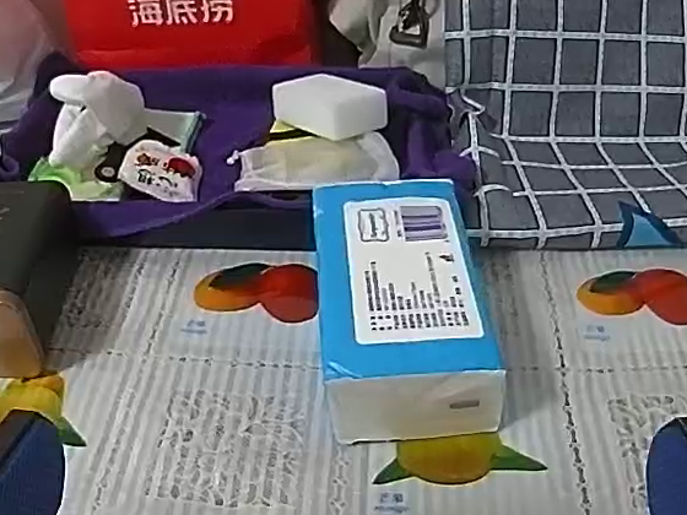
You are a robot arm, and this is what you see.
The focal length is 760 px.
The blue box measures 8.7 centimetres across.
Between the blue box and the white sponge block, the object deeper in the scene is the white sponge block.
